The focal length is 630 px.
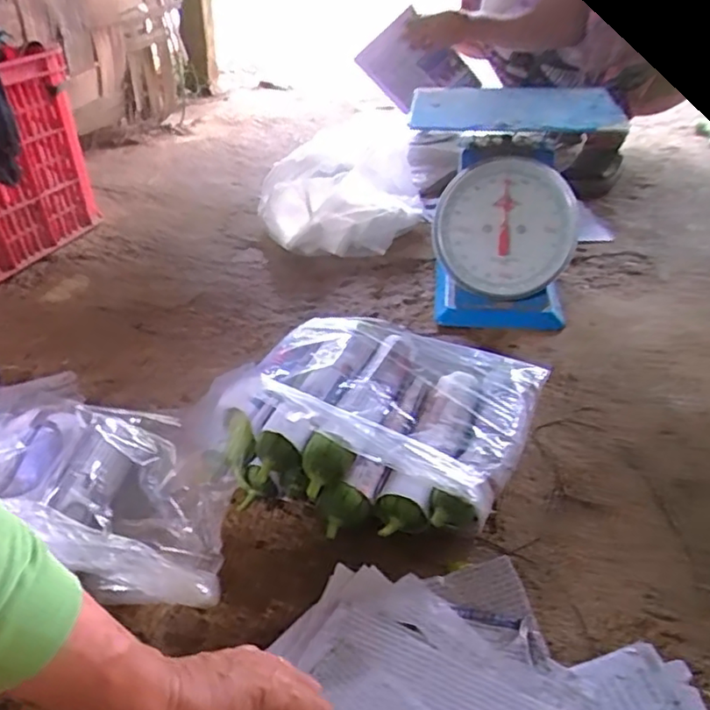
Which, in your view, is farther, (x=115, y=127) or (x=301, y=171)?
(x=115, y=127)

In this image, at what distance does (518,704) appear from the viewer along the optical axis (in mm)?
501

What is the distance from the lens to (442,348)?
779 mm

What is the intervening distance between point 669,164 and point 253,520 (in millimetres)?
1273

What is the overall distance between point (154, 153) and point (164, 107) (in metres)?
0.259

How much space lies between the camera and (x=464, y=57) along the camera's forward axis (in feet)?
4.977

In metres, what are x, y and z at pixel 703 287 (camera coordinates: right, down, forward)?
(0.558, -0.107, 1.007)

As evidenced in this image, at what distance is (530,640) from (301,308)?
627 mm

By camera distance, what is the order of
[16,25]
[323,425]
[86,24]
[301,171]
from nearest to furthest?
[323,425] → [301,171] → [16,25] → [86,24]

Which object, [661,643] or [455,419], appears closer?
[661,643]

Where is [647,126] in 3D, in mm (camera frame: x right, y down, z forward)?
(806, -630, 1735)

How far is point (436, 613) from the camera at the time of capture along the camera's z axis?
56.7 centimetres

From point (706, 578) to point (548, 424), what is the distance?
23.5 centimetres

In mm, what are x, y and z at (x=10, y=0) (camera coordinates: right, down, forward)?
(-773, -797, 1414)

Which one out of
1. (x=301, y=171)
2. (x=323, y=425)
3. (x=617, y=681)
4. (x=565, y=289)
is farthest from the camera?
(x=301, y=171)

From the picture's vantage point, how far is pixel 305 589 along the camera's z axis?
0.603 metres

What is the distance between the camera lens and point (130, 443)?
0.683 metres

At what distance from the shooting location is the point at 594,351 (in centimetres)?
88.5

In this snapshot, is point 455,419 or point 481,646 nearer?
point 481,646

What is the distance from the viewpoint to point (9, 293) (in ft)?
3.768

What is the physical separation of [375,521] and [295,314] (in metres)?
0.457

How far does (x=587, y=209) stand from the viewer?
4.035 feet

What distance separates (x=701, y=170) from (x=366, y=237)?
31.48 inches
